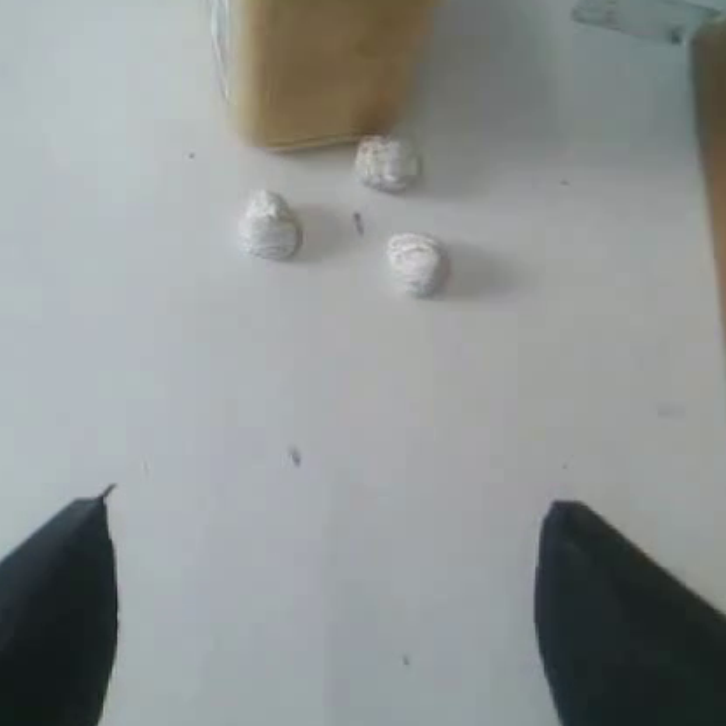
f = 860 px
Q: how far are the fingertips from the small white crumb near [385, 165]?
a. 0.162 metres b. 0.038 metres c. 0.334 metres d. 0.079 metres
a
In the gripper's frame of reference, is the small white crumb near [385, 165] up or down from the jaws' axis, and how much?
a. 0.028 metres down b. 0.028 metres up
b
